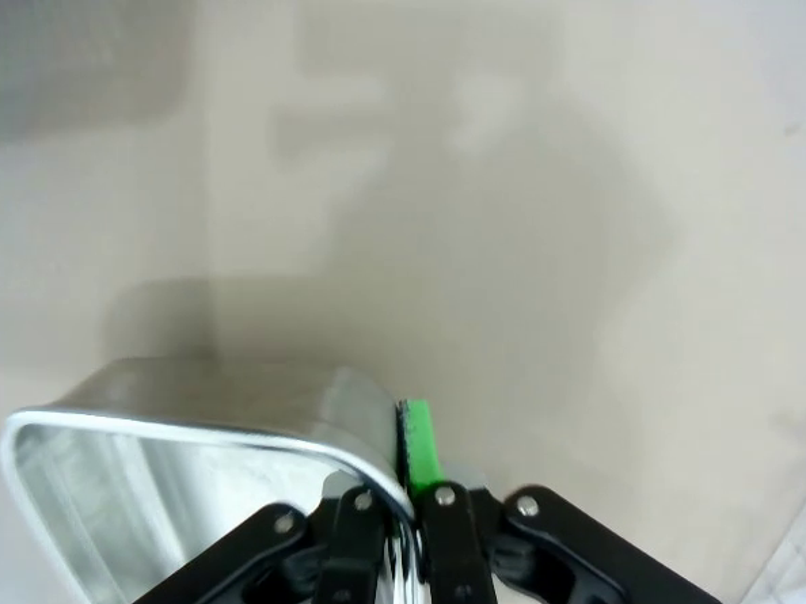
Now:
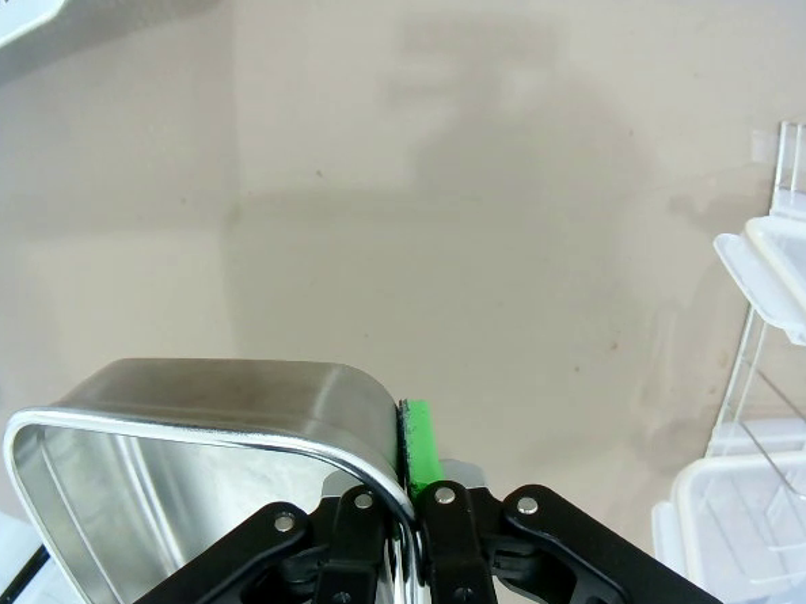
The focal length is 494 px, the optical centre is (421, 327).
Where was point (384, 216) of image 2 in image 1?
hidden
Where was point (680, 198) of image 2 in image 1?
[784, 407]
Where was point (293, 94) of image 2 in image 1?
[273, 256]
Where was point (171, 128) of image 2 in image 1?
[80, 282]
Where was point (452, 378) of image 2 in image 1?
hidden
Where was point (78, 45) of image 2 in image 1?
out of view
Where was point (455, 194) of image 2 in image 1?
[519, 421]
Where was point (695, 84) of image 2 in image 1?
out of view
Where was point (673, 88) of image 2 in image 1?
out of view
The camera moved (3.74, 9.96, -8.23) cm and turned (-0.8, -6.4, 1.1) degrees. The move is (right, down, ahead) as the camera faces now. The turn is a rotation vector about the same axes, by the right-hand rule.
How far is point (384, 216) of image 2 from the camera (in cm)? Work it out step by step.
Same point in image 1: hidden, so can't triangulate
Depth by eye: about 25.9 cm
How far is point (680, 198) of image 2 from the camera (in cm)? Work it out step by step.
Same point in image 1: (784, 407)
Lens distortion: too large to triangulate
Depth by eye: about 23.8 cm
